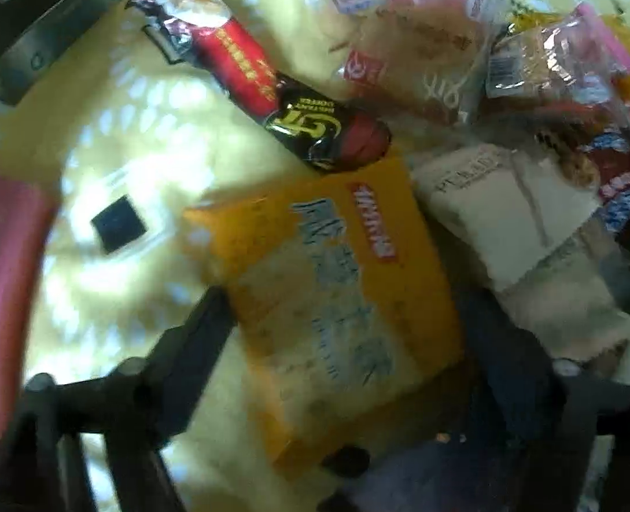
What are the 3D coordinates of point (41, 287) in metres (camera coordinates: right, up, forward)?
(-0.099, -0.015, 0.100)

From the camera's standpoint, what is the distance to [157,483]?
0.156 feet

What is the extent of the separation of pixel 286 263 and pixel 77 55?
0.144 metres

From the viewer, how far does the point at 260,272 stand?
102 mm

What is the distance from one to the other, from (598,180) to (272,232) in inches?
5.07

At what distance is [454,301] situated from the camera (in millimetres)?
106

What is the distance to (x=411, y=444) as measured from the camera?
0.349 ft

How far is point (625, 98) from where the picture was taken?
0.106 metres

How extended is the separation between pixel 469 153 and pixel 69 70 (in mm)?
180

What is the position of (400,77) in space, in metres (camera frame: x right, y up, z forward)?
(0.036, 0.075, 0.133)

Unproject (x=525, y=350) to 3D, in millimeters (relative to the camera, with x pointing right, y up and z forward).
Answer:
(50, -25, 74)

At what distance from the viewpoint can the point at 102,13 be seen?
12.9 centimetres

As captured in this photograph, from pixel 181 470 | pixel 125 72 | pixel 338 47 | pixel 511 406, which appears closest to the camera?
pixel 511 406

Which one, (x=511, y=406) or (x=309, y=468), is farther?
(x=309, y=468)

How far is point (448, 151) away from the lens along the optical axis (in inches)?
5.05

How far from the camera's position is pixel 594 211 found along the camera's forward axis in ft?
0.342

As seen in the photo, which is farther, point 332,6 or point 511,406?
point 332,6

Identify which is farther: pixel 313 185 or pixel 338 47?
pixel 338 47

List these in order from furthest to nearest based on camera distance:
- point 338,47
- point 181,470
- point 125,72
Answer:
point 338,47
point 125,72
point 181,470

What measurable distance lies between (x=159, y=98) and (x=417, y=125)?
0.107 meters

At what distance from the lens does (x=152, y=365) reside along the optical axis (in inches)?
2.94

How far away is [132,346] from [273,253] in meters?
0.057

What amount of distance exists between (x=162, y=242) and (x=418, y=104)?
11.4 centimetres
